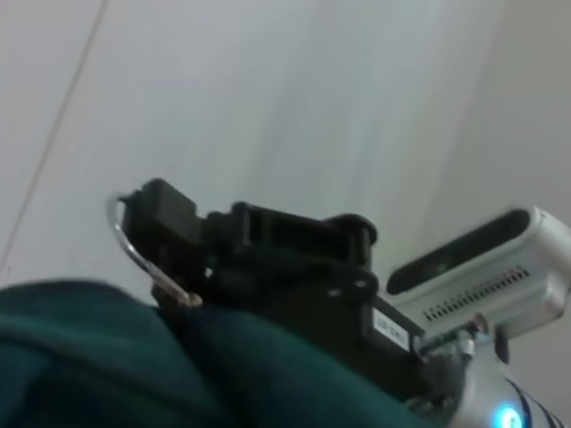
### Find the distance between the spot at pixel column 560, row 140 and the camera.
4.9 ft

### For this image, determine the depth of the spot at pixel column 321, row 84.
3.4 ft

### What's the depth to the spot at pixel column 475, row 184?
5.0 ft

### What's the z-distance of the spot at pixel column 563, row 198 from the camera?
4.9 ft

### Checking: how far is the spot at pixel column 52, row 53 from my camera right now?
2.1 ft

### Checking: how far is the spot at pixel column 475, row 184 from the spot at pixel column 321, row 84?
1.9 ft

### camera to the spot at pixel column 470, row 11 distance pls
4.6 ft

